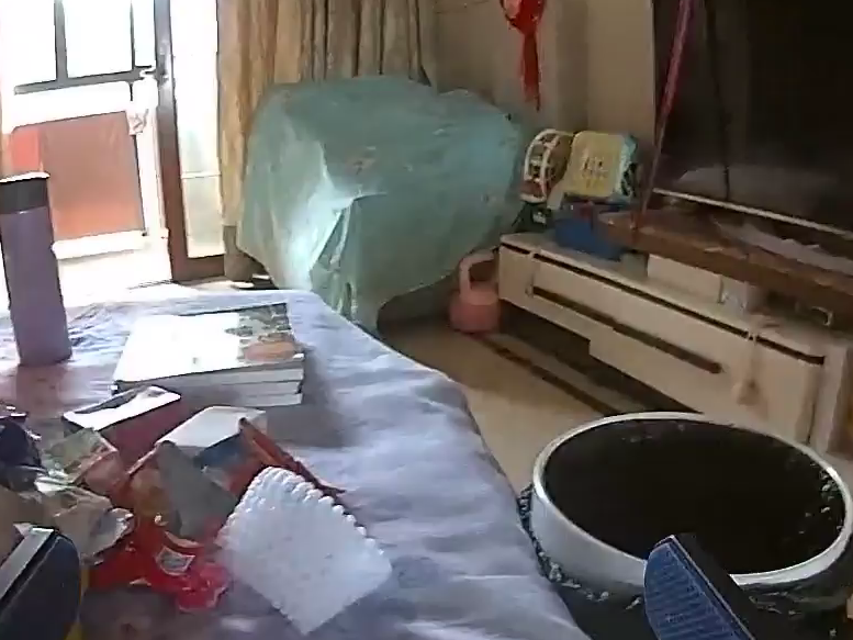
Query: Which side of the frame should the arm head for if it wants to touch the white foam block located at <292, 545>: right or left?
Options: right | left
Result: left
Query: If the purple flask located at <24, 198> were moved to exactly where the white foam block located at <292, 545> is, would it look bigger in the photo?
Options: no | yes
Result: yes
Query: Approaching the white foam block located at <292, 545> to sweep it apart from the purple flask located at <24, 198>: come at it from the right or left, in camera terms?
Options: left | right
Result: left
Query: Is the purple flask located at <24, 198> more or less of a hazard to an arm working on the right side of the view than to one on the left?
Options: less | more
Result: less
